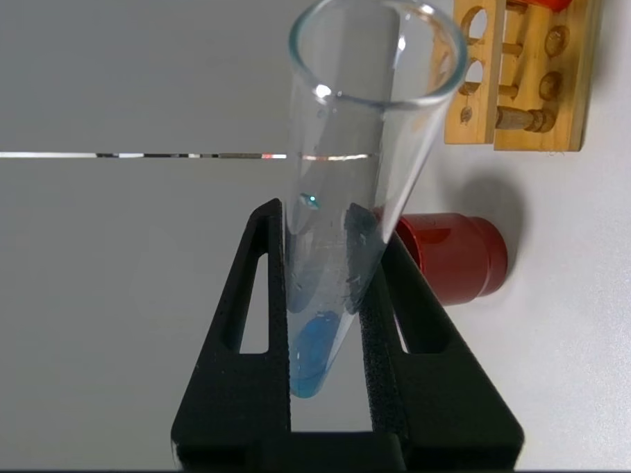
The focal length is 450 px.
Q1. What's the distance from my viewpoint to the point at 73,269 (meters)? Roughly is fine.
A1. 0.40 meters

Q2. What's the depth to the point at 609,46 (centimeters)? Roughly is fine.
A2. 30 centimeters

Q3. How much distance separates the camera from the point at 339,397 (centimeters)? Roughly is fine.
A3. 56 centimeters

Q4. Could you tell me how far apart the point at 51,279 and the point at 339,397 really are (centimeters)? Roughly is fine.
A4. 36 centimeters

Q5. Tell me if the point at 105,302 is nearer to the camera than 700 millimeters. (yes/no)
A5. Yes

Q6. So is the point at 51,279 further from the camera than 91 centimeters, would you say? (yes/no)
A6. No

